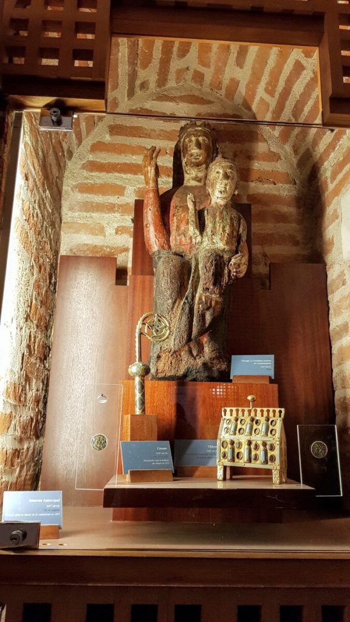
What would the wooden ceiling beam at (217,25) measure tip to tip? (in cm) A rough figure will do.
Roughly 56 cm.
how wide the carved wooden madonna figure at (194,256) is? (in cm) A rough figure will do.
About 31 cm across.
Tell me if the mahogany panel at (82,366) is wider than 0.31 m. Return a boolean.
false
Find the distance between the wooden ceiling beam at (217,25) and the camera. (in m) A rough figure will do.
The wooden ceiling beam at (217,25) sits about 2.14 m away.
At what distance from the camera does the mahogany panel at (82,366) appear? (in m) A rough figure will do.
It's roughly 2.79 m from the lens.
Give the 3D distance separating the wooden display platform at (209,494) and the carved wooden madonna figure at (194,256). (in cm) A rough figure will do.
I'd say 85 cm.
